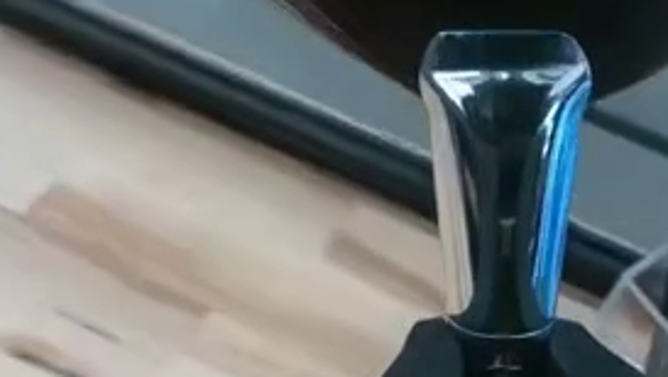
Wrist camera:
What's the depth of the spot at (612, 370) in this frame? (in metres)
0.084
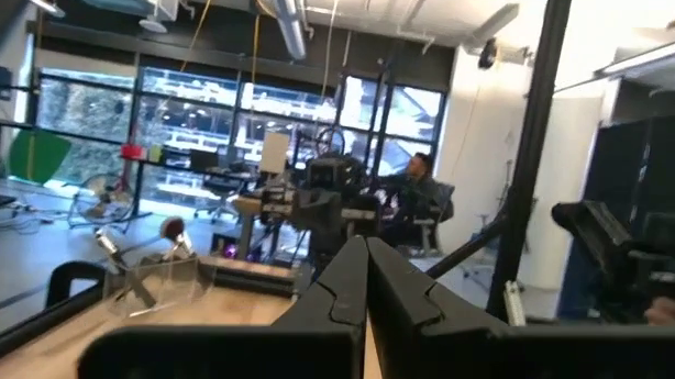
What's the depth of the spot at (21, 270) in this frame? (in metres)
2.431
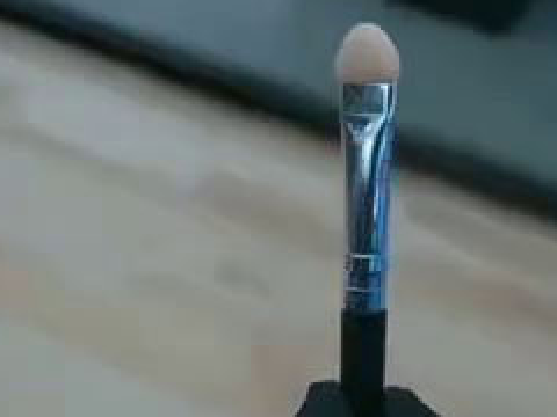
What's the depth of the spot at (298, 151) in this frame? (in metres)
0.485
